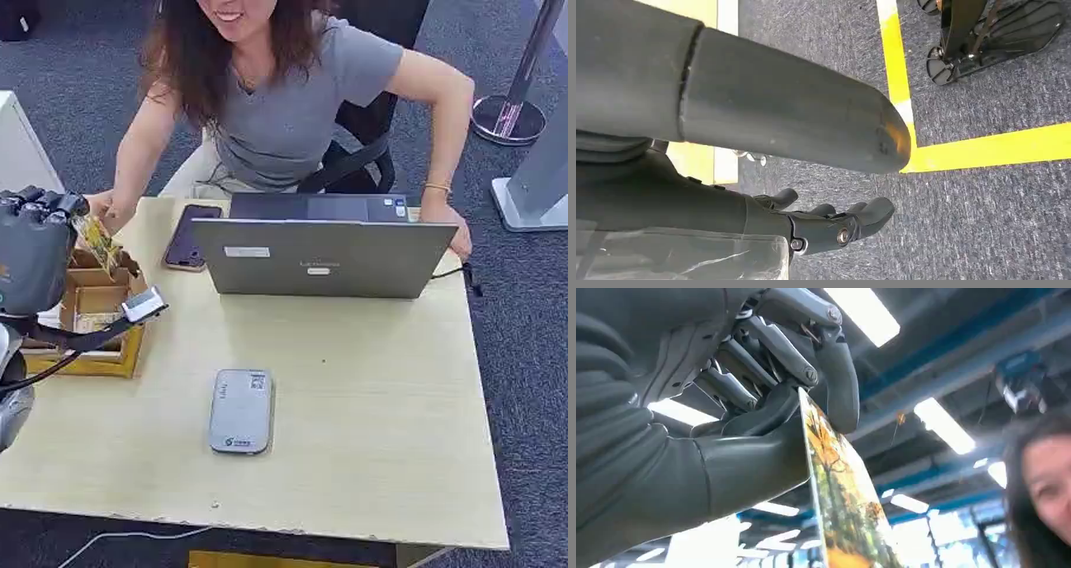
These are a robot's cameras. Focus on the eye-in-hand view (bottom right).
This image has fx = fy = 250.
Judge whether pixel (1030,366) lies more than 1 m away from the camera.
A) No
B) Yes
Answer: B
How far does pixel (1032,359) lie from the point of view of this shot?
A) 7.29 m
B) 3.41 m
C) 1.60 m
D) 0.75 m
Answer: C
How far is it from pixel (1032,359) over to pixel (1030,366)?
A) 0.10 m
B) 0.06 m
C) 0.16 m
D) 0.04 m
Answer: D
